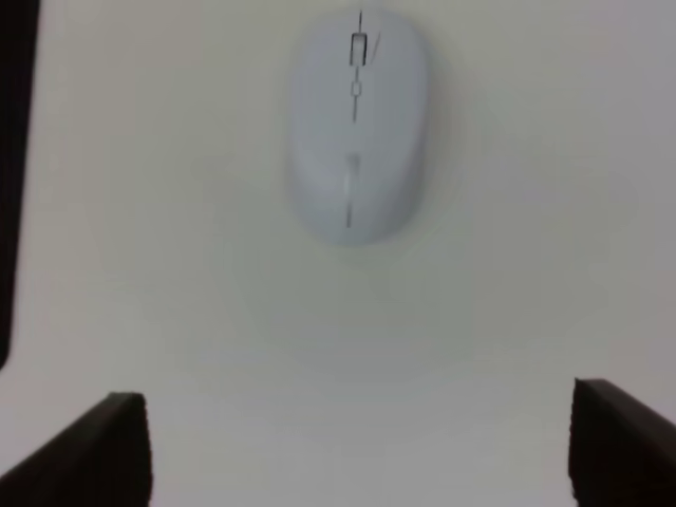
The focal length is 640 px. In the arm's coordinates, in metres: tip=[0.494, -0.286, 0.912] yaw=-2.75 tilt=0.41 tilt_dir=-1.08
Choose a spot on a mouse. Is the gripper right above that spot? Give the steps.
Mouse: at (357, 123)
Where the gripper would land: (348, 326)
Offset right in the picture ≈ 0.003 m
Offset up in the picture ≈ 0.089 m
Picture right, in the arm's axes = (cos(yaw), sin(yaw)) = (cos(-2.75), sin(-2.75)) = (-0.924, -0.382)
Picture up, in the arm's axes = (-sin(yaw), cos(yaw)) = (0.382, -0.924)
Move = offset right · picture right + offset up · picture up = 0.003 · (-0.924, -0.382) + 0.089 · (0.382, -0.924) = (0.031, -0.083) m
Target = tip + move = (0.494, -0.286) + (0.031, -0.083) = (0.525, -0.369) m
Length of the move = √(0.031² + (-0.083)²) = 0.089 m
Lined up (within 0.02 m)? 0.089 ≥ 0.02, so no
